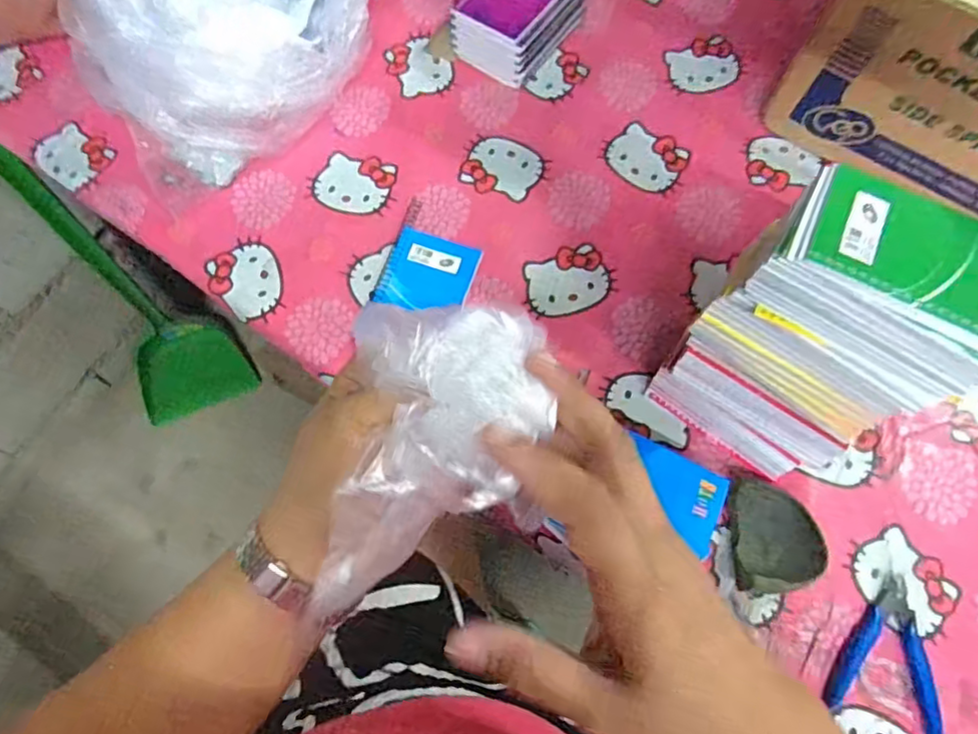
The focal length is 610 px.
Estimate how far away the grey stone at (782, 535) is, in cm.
50.6
